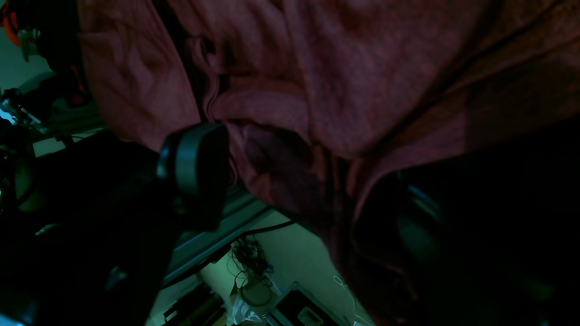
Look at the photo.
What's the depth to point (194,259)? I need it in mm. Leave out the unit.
309
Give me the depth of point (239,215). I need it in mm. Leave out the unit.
348
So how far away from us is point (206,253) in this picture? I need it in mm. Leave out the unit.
320
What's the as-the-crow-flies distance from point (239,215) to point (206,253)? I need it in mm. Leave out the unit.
63
